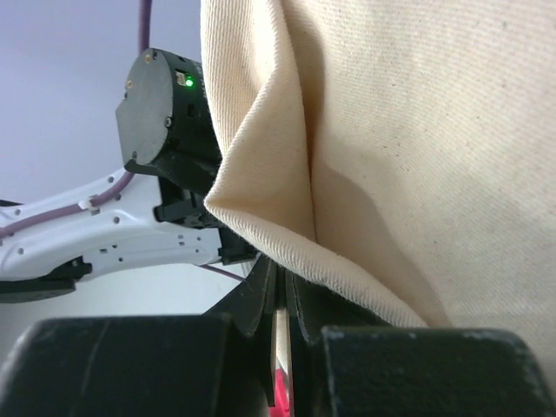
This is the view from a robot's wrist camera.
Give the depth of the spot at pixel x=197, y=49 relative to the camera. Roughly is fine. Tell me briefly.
0.63 m from the camera.
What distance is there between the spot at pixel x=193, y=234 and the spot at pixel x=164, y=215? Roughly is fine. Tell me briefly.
About 0.23 m.
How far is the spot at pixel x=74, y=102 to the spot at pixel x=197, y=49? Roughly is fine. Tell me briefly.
Straight line: 0.25 m.
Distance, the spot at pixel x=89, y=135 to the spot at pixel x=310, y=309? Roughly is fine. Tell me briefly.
0.73 m or so.
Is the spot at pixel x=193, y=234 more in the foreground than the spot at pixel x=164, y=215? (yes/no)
No.
